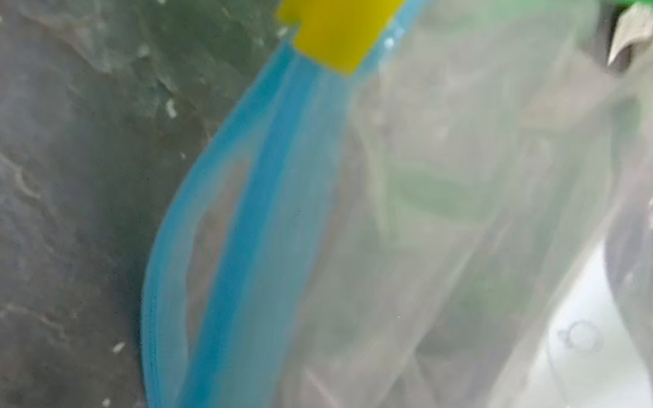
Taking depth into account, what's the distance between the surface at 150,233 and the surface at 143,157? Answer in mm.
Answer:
15 millimetres.
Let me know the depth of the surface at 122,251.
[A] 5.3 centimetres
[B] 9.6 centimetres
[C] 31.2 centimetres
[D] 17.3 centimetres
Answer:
[B] 9.6 centimetres
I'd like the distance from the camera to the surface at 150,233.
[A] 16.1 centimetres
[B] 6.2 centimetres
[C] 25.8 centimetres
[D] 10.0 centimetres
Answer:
[D] 10.0 centimetres
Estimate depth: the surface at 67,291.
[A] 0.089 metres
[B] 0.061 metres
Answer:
[A] 0.089 metres
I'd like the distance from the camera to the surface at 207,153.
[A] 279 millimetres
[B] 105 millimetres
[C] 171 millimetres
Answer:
[B] 105 millimetres
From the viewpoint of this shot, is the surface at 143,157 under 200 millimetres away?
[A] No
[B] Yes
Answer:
[B] Yes
